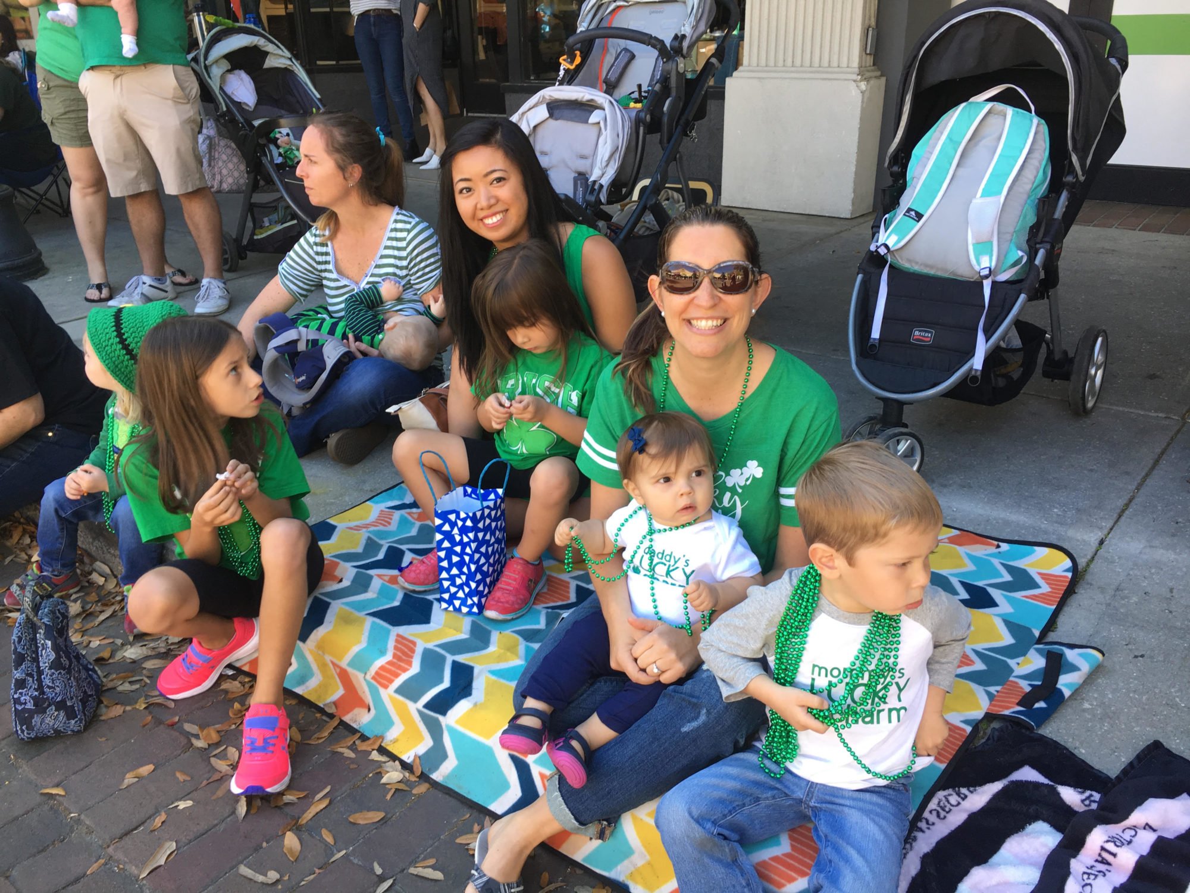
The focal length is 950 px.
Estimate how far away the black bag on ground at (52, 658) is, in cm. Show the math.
Opposite edges: (44, 584), (44, 737)
Real size ~ 41.8 cm
Apparent size = 737 - 584 = 153 px
Depth = focal length * real size / apparent size = 950 * 41.8 / 153 = 259.5 cm
